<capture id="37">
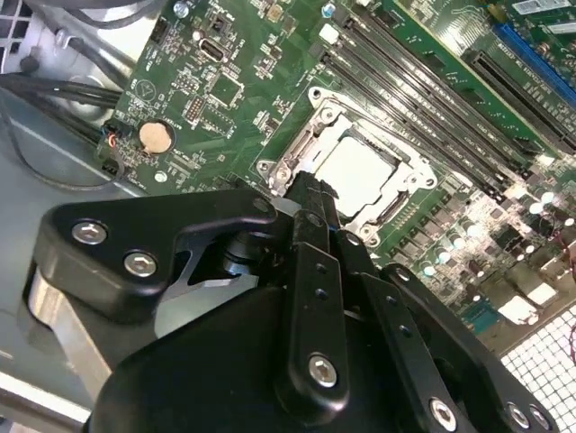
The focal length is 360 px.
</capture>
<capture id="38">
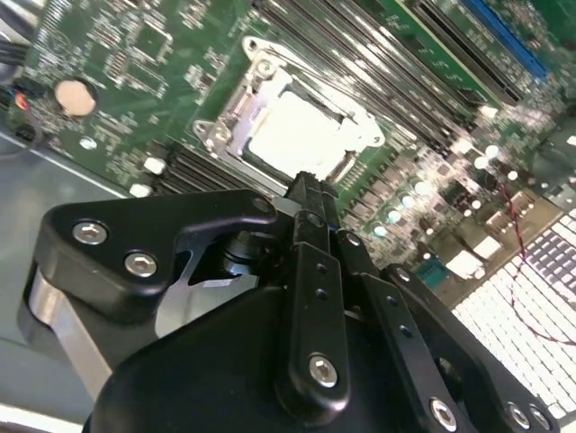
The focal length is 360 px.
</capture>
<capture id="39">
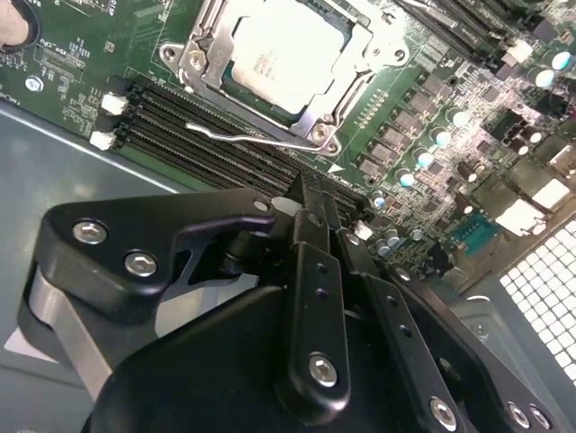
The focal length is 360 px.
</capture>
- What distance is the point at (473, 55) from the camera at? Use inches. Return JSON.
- {"value_in": 6.6}
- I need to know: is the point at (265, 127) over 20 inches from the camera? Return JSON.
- {"value": false}
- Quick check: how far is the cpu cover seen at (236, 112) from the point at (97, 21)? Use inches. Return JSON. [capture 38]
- {"value_in": 3.3}
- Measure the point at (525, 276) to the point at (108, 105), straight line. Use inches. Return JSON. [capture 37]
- {"value_in": 12.0}
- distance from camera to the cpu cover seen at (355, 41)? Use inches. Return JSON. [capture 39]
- {"value_in": 6.3}
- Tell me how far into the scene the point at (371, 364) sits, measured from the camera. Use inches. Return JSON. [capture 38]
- {"value_in": 3.1}
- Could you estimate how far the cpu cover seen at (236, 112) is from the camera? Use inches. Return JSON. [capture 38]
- {"value_in": 8.1}
